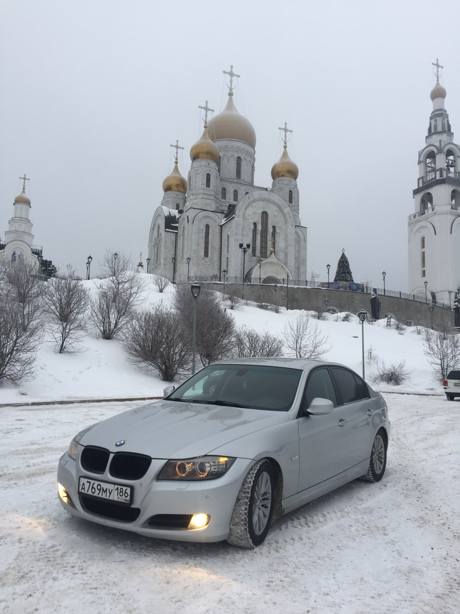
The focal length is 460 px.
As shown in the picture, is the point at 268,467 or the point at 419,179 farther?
the point at 419,179

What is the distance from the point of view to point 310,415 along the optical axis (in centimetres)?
438

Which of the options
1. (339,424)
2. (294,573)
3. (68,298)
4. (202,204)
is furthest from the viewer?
(202,204)

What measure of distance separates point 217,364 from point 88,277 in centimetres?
3649

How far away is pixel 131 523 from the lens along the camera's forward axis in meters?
3.28

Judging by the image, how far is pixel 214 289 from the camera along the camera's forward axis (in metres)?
42.2

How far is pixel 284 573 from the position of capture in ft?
10.3

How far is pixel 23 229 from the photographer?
227 feet

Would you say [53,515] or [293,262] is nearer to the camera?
[53,515]

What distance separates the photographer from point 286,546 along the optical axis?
3.59 m

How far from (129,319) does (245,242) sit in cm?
3255

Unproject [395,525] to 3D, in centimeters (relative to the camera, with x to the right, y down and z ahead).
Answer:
(148, 195, 414)

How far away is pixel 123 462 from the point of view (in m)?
3.42

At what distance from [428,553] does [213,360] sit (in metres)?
18.9

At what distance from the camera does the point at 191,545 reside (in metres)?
3.53

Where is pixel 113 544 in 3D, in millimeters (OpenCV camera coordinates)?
(-861, 1754, 3424)

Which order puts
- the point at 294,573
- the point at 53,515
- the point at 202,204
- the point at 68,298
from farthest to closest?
the point at 202,204
the point at 68,298
the point at 53,515
the point at 294,573

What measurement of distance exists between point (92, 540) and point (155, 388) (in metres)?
14.8

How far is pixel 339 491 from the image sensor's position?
5.18 m

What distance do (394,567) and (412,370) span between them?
23.9 m

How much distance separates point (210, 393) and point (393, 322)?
39426mm

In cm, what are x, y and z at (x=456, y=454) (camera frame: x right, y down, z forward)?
(344, 225, 707)

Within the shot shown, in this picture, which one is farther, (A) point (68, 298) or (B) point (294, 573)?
(A) point (68, 298)
